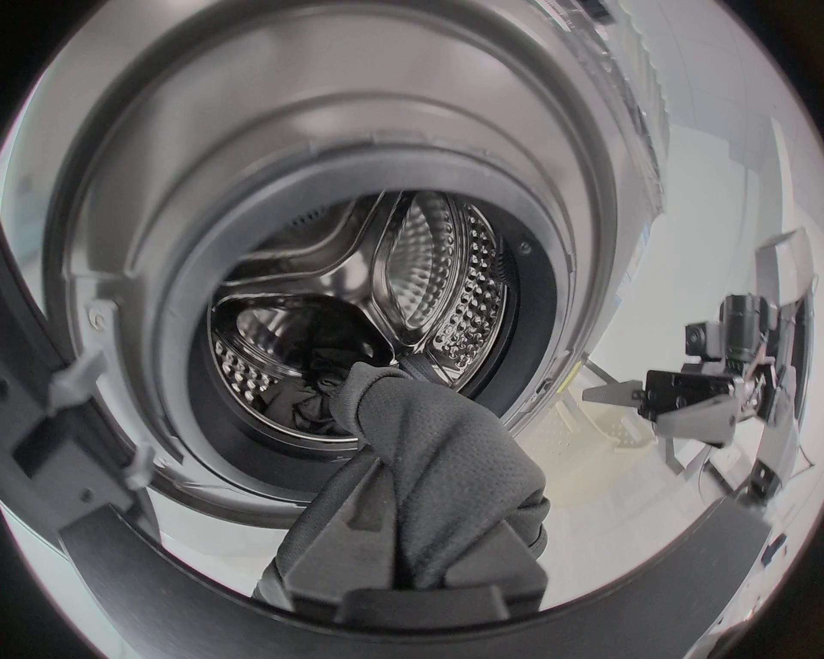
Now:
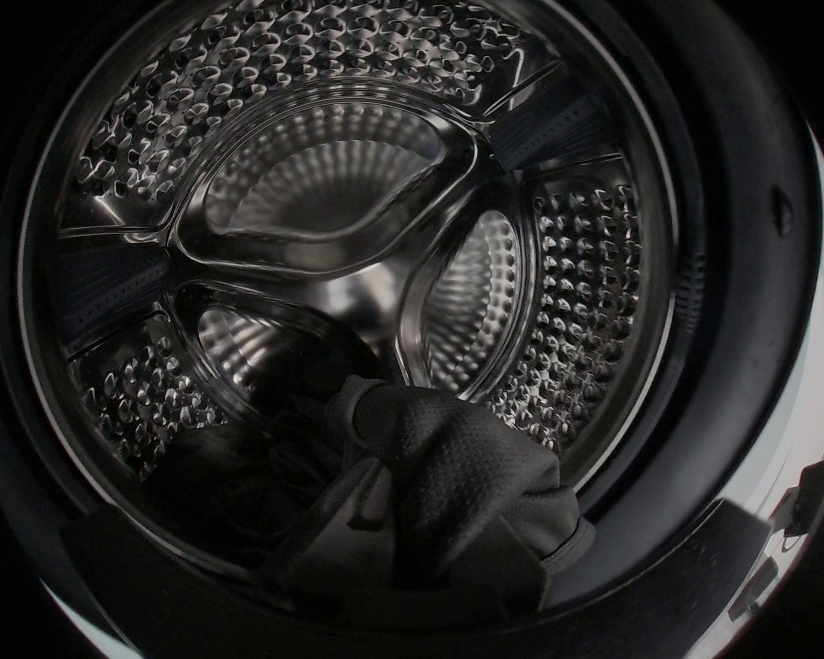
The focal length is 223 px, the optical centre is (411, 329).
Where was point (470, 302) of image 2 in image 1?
[420, 255]
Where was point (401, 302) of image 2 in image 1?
[371, 271]
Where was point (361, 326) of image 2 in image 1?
[348, 295]
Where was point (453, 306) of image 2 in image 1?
[408, 261]
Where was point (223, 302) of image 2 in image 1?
[251, 304]
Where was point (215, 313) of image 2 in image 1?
[247, 312]
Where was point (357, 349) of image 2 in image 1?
[349, 309]
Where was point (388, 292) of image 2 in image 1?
[361, 270]
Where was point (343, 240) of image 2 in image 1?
[326, 246]
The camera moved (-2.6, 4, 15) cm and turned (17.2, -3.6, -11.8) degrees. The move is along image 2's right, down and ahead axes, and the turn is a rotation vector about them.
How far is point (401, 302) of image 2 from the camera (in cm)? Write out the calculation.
In image 1: (371, 271)
Lens distortion: small
Corrected for the turn = (371, 271) rotated by (-17.2, 3.6, 11.8) degrees = (392, 334)
Disparity in y = 334 - 302 = 32 px
Pixels from centre = 334 - 329 = 5 px
Depth = (focal length * move down - pixels from centre * move ahead) / disparity = (223 * 4 - 5 * 15) / 32 = (892 - 75) / 32 = 817 / 32 = 25.5 cm
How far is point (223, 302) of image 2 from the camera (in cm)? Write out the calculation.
In image 1: (251, 304)
Lens distortion: too large to triangulate
Depth by eye: about 21.1 cm
